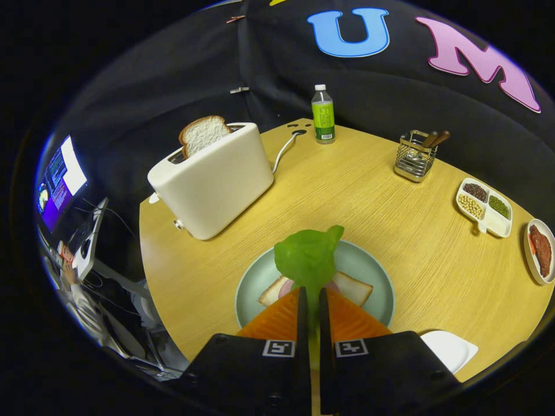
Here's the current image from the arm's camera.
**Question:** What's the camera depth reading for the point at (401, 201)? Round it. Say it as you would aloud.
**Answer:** twelve inches

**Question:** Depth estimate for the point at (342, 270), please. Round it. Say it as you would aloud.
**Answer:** nine inches

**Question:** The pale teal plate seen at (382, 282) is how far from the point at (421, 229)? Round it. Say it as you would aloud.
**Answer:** six inches

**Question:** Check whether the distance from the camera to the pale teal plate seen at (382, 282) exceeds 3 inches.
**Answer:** yes

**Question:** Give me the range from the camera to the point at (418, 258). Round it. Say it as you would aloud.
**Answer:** nine inches

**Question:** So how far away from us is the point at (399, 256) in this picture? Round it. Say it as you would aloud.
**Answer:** nine inches

